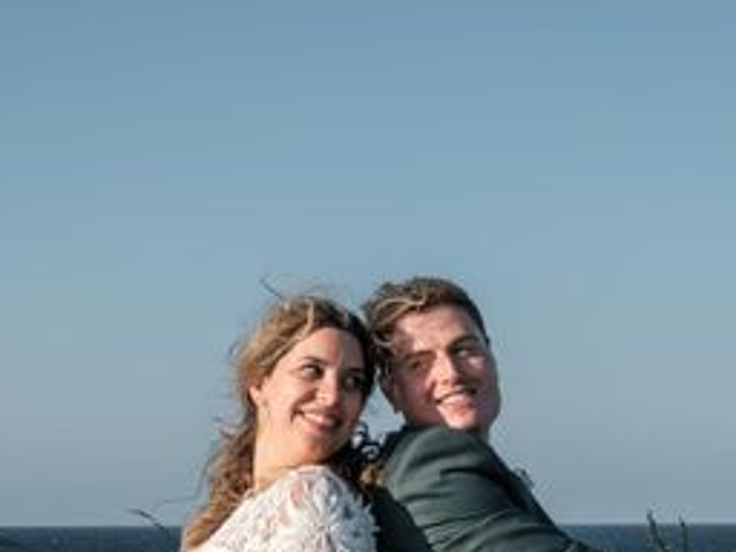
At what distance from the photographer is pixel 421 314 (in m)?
5.76

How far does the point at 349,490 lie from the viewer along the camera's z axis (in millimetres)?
5314

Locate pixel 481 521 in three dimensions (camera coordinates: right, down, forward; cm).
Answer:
(35, 76, 515)

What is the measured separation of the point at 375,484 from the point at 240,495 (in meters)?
0.84

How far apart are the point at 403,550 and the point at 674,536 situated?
5.44 m

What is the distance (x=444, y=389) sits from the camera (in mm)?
5669

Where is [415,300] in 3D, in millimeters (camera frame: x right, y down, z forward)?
(163, 86, 5794)

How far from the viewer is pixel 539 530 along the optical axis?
16.8ft

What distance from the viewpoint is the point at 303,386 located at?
5623 mm

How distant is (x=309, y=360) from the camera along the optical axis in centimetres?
562

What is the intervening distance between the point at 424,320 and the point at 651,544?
527 cm

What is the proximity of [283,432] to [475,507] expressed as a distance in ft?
2.65

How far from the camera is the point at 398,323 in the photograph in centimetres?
578

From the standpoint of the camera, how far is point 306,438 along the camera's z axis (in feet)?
18.4

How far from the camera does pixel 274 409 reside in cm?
574

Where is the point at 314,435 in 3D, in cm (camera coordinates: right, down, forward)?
(-18, 53, 563)
